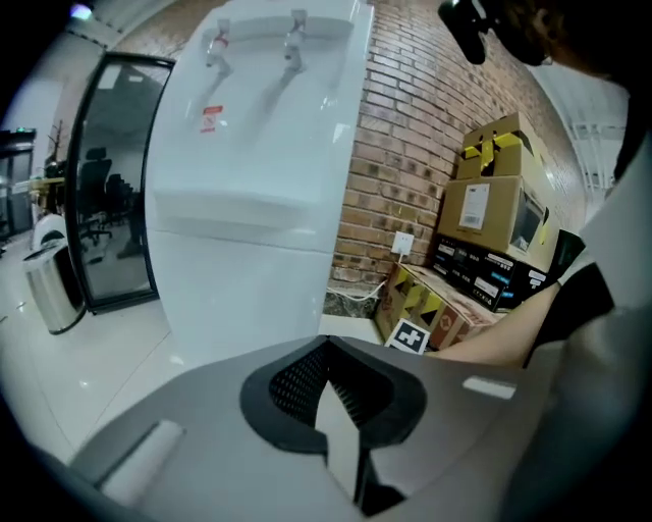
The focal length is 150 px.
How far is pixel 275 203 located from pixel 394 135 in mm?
614

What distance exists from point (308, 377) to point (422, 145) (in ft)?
2.56

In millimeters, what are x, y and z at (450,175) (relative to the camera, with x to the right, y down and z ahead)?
(551, -364, 511)

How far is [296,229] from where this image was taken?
0.571ft

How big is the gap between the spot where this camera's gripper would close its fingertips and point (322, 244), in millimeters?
104

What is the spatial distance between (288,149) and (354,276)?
55.9cm

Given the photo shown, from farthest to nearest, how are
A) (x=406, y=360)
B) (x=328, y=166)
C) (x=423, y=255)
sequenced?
(x=423, y=255) > (x=328, y=166) > (x=406, y=360)

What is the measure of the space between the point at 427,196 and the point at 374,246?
0.31 m

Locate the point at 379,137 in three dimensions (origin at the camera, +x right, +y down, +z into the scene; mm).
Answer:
(207, -463, 475)

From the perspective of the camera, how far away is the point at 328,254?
0.19 meters

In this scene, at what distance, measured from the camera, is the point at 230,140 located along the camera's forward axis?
157 mm

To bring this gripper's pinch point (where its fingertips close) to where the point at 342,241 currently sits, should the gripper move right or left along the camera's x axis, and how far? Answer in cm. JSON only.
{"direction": "right", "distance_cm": 6.4}

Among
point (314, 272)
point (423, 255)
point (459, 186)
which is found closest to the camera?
point (314, 272)

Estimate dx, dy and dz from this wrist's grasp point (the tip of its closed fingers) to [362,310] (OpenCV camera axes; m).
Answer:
(0.166, 0.186, 0.573)

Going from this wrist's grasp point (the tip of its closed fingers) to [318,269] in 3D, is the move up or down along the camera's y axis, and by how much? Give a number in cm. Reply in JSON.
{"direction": "up", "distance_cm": 4.0}

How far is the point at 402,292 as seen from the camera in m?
0.51

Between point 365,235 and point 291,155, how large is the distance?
18.72 inches

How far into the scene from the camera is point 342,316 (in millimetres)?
692

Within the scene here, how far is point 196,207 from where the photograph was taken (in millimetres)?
154

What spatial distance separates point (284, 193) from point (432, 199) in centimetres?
64.7

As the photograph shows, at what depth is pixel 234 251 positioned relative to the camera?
0.594 ft

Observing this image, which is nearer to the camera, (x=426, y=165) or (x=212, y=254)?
(x=212, y=254)

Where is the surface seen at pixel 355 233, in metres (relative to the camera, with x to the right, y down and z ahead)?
(0.119, -0.099, 0.596)

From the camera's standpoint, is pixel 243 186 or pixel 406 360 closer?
pixel 406 360

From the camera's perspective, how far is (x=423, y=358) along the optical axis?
0.07m

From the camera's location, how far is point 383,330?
1.921ft

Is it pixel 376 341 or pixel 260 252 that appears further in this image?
pixel 376 341
